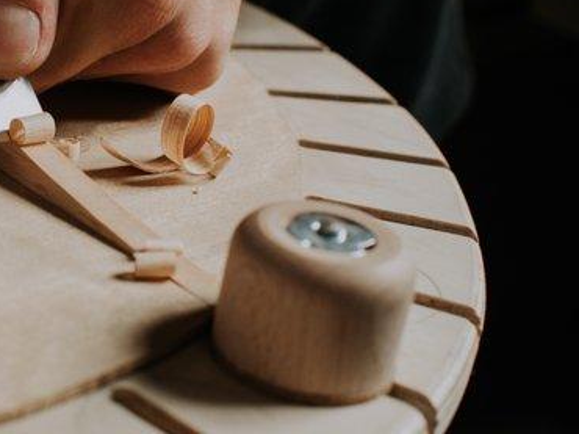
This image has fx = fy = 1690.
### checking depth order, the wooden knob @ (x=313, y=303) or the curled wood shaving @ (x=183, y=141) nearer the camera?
The wooden knob.

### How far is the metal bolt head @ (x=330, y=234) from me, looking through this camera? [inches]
15.2 inches.

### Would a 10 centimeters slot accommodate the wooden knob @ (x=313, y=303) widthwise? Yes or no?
Yes.

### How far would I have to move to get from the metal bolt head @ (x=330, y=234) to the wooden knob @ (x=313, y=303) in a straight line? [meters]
0.020 meters.

